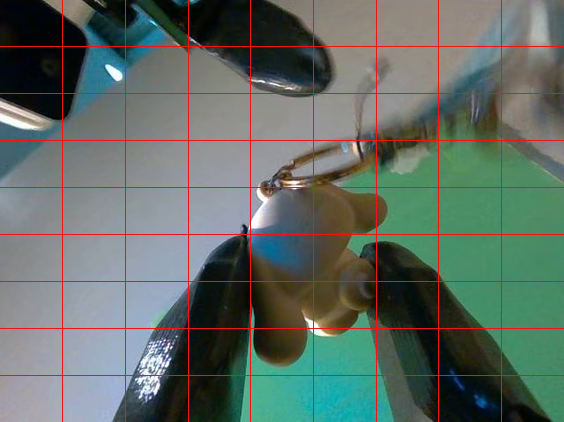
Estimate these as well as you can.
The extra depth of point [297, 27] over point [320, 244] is 2.0 in.
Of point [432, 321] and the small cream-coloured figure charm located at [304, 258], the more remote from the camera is the small cream-coloured figure charm located at [304, 258].
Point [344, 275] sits 3.4 in from the camera.
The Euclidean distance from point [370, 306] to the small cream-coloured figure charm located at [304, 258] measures 0.8 in.
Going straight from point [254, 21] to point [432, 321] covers 5.1 in.
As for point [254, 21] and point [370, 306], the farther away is point [254, 21].
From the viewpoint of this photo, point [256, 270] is 3.6 in away.
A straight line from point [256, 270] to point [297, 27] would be 4.0 in long.
